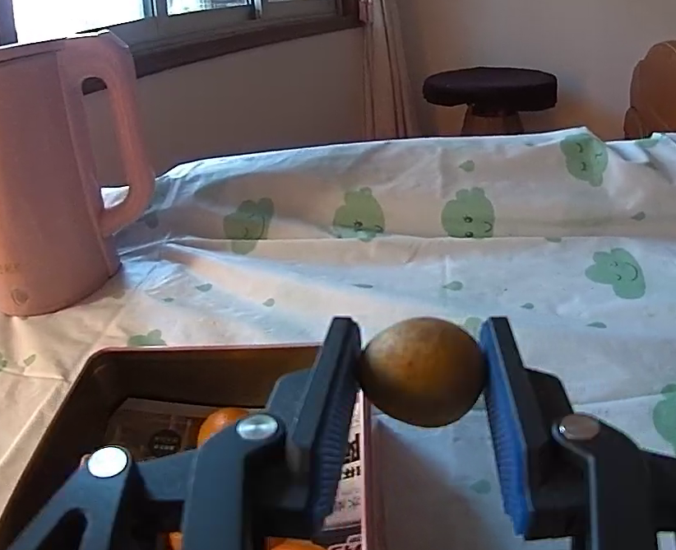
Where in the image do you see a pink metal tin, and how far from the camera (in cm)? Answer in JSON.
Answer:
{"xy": [187, 363], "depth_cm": 24.8}

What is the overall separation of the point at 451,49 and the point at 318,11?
2.473 ft

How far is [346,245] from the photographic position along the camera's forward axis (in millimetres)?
399

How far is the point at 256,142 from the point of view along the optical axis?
1.70 meters

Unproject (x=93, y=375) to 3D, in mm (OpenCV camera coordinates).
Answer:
(-132, 57, 244)

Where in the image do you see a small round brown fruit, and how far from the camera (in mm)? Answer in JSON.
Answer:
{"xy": [423, 369], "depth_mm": 102}

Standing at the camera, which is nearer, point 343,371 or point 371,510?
point 343,371

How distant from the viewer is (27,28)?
3.139 ft

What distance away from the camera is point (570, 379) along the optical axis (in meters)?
0.25

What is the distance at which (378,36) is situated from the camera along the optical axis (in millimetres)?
2144

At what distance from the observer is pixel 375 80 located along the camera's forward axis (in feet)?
7.39

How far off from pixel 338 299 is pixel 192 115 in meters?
1.26

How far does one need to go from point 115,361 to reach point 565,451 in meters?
0.24

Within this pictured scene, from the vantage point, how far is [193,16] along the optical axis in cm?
140.8

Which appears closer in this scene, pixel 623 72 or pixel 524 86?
pixel 524 86

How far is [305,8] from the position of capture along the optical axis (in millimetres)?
1931

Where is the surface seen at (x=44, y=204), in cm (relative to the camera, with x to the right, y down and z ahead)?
(-23.8, -4.7, 35.3)

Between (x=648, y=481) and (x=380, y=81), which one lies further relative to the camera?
(x=380, y=81)

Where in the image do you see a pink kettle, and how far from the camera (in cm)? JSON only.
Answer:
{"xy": [39, 170], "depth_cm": 34.2}

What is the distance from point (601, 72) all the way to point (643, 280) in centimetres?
225.1
